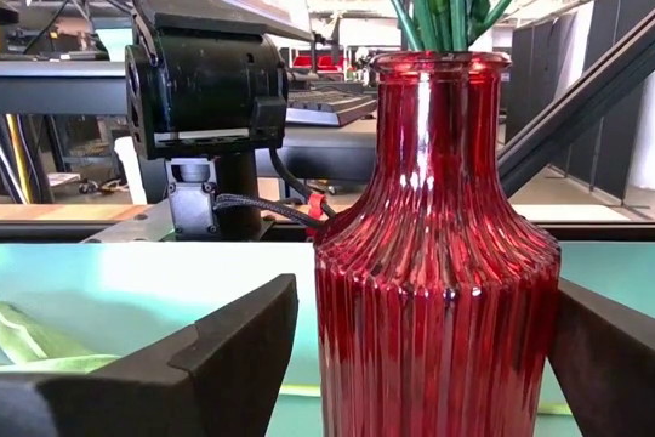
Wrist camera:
1. In image space from the wrist cam, does the gripper go up or down toward the red vase at (436,254)? Reply in plain English.
It has to go up to point at the red vase at (436,254).
2. Estimate the camera's range to the red vase at (436,254). Use inches. Reply in plain English.
Roughly 3 in from the viewpoint.
